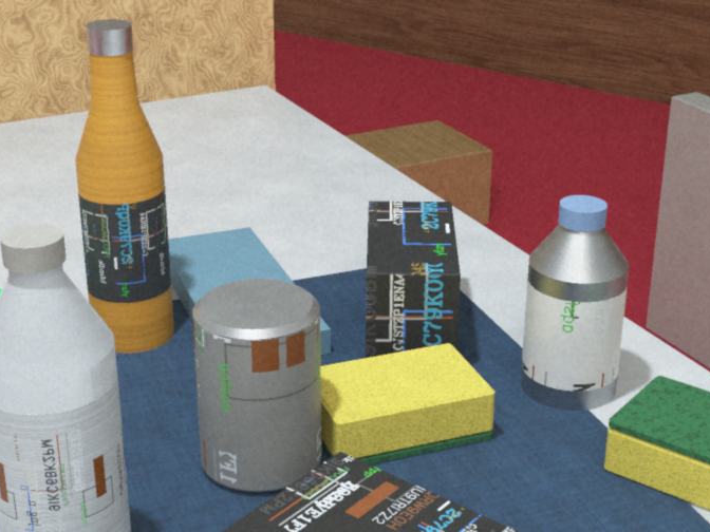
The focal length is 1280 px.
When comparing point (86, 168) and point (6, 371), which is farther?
point (86, 168)

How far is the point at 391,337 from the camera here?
0.88 m

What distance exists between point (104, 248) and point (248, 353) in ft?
0.69

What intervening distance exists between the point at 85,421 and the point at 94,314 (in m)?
0.05

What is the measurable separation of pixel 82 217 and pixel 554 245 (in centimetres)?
32.4

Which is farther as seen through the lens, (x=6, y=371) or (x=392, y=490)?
(x=392, y=490)

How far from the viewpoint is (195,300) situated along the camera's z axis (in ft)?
3.10

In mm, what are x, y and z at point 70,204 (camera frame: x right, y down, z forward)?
(-261, -57, 1172)

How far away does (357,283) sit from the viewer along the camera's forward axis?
1021 mm

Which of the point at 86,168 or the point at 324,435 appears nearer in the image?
the point at 324,435

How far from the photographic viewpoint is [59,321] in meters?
0.61

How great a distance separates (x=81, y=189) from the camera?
87.5cm

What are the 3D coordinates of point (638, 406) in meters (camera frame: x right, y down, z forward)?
(0.173, 0.086, 0.780)

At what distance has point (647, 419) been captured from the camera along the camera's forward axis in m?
0.77

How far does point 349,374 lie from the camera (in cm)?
81.6

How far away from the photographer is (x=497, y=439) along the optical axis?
2.670 feet

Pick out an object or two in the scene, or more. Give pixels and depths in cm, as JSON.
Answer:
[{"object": "box", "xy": [411, 277], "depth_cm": 85.7}, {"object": "bottle", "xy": [575, 310], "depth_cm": 81.5}, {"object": "can", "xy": [258, 383], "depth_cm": 72.3}]

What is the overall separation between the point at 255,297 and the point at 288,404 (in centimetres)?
6.7
